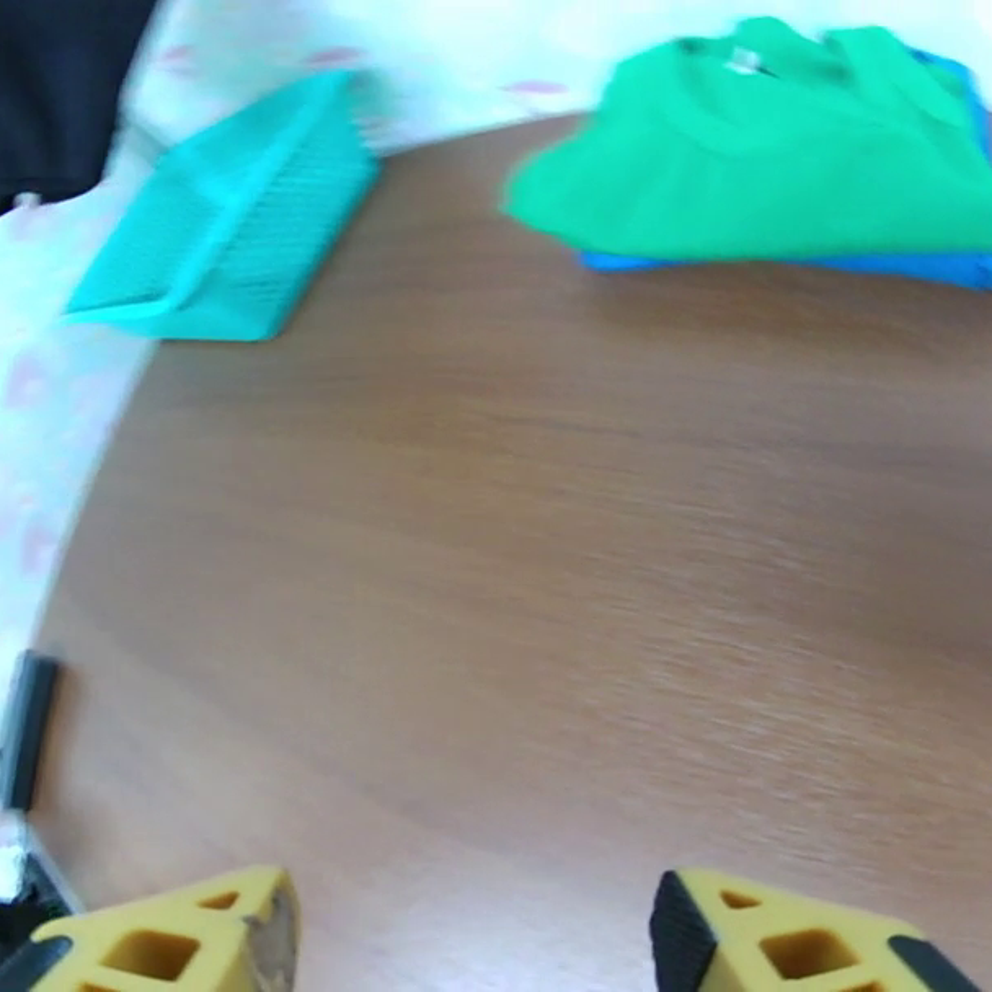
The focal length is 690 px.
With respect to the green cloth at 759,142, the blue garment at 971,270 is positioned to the right in the frame.
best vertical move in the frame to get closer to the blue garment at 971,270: up
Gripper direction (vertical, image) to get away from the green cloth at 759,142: down.
